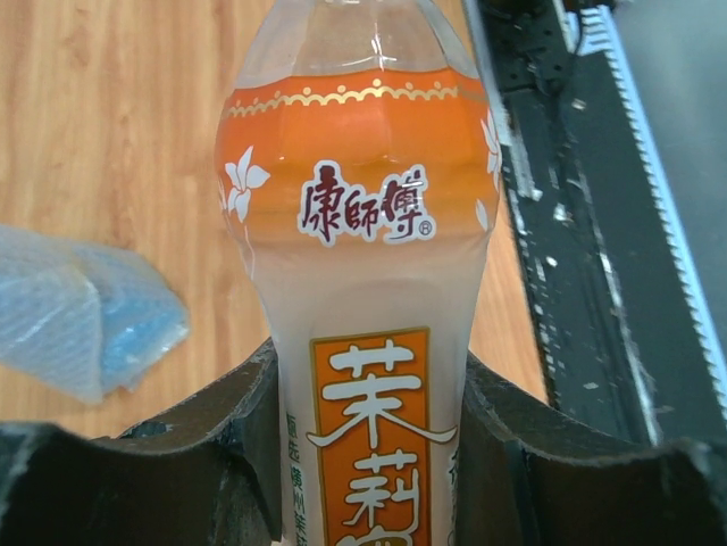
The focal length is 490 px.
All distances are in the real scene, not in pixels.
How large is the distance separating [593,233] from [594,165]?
0.063 metres

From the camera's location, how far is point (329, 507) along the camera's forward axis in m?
0.098

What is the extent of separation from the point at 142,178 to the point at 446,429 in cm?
48.6

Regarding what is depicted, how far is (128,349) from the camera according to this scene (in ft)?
1.341

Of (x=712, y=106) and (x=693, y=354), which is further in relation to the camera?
(x=712, y=106)

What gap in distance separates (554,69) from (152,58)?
1.374ft

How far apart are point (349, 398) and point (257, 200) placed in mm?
39

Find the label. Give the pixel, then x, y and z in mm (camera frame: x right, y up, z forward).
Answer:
(367, 386), at (1, -21, 90)

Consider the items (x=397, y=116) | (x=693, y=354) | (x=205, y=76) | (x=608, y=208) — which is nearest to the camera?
(x=397, y=116)

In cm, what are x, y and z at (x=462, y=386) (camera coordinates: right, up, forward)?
(2.0, -2.2, 9.7)

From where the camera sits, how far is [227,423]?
0.076 metres

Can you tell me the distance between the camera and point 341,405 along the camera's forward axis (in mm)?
91

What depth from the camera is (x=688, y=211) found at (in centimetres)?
40.2

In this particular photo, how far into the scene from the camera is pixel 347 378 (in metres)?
0.089

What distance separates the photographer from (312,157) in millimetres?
76

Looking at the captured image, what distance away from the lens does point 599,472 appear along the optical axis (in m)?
0.042

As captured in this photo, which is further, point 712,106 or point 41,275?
point 712,106

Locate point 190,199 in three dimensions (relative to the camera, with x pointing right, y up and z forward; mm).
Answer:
(-169, 72, 483)
